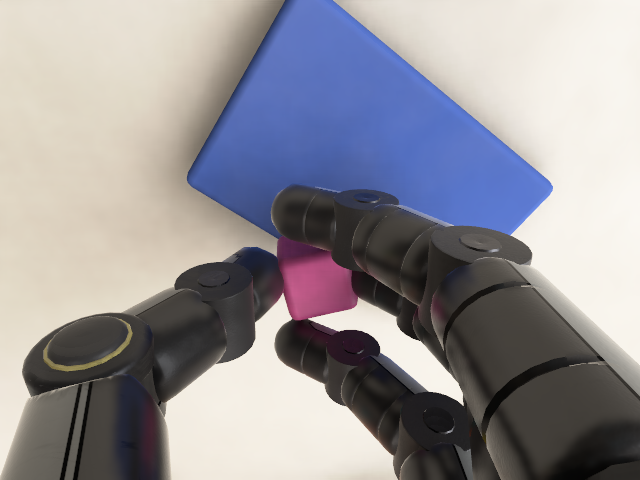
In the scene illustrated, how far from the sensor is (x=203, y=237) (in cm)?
20.6

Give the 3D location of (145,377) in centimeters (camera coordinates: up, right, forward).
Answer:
(-3.5, -4.5, 9.7)

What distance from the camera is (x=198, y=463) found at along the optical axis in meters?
0.283

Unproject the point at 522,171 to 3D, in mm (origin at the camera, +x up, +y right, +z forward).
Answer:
(32, 94, 176)

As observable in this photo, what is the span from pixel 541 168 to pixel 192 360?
0.187m

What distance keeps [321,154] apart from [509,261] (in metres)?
0.107

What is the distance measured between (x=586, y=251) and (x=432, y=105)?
133 millimetres

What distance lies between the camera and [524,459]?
49 mm

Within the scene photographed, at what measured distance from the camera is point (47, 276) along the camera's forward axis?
213 mm

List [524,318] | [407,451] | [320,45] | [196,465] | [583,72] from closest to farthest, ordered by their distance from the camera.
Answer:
[524,318] < [407,451] < [320,45] < [583,72] < [196,465]

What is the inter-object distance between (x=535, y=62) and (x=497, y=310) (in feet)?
0.514

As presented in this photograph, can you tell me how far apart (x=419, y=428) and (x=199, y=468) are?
23.9cm

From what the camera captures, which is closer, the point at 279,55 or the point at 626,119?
the point at 279,55

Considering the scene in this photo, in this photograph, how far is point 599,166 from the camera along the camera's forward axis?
0.195 meters

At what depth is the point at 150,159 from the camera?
7.38 inches

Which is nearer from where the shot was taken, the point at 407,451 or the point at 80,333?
the point at 80,333

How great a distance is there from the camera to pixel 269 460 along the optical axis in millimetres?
284

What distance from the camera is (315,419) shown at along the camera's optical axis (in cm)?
26.7

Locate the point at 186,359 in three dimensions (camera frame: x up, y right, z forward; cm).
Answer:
(-3.4, -3.8, 10.7)

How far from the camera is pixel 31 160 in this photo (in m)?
0.186

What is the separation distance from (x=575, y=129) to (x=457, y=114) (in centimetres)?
6.9

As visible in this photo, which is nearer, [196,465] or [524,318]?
[524,318]

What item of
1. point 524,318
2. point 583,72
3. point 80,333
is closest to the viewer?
point 524,318
